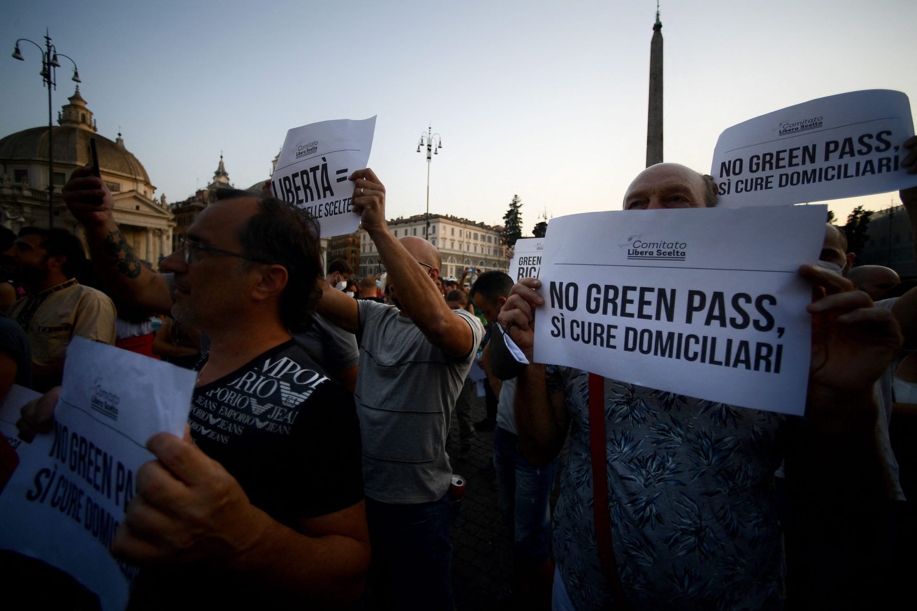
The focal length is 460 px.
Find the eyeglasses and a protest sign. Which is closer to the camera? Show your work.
Eyeglasses: pixel (214, 250), depth ≈ 77.6 cm
Protest sign: pixel (685, 301), depth ≈ 63.4 cm
Depths: 63.4 < 77.6
Answer: protest sign
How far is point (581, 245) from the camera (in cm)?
71.3
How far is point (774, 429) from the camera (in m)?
0.667
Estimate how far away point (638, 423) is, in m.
0.726
